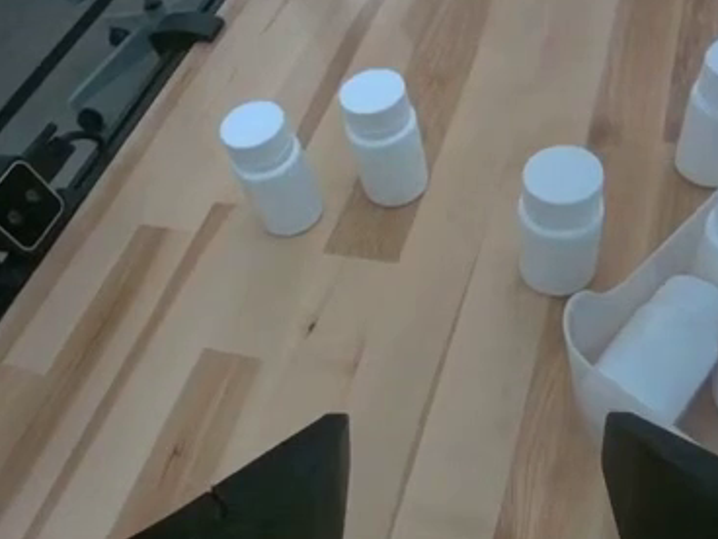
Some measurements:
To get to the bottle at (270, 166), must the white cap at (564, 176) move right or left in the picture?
Left.
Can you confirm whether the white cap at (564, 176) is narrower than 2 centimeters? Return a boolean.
False
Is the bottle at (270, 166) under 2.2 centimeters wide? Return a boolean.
False
